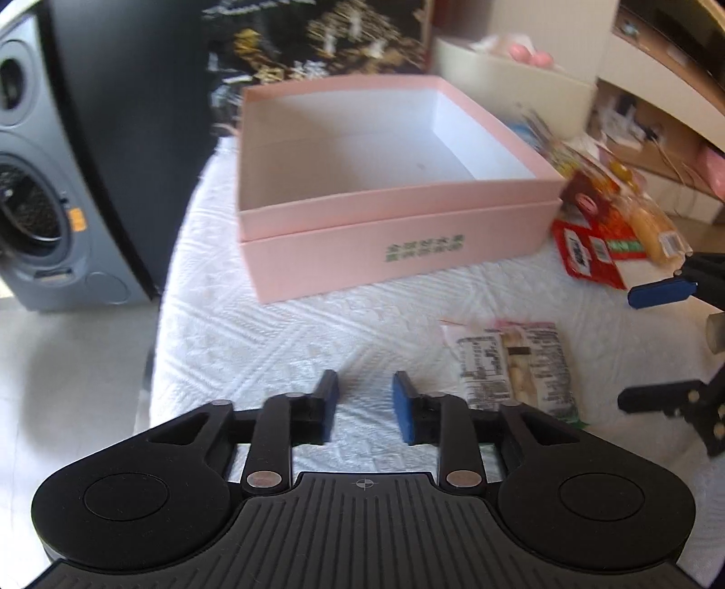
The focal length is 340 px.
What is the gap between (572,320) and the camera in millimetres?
194

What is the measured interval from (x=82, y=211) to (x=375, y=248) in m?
0.71

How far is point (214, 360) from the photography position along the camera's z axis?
0.17 m

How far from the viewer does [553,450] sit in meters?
0.06

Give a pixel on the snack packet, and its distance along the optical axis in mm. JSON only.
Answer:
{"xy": [514, 367], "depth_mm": 156}

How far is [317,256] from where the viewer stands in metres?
0.17

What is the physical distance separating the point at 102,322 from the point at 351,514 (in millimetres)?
1045

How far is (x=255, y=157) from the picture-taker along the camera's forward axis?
0.915ft

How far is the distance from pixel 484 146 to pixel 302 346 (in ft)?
0.70

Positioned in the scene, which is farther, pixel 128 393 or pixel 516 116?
pixel 128 393

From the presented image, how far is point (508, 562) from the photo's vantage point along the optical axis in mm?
39

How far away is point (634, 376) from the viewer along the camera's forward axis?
16.9 centimetres

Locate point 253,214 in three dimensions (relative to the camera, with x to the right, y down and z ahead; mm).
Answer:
(-49, -37, 142)

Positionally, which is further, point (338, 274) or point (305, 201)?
point (338, 274)

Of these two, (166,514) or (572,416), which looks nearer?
(166,514)

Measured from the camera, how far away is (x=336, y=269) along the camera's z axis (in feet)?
0.60

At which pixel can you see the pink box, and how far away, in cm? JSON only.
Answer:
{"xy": [422, 248], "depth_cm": 18.7}

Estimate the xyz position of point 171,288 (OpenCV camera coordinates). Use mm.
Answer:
(-125, -6, 197)

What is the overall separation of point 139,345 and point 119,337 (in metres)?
0.08
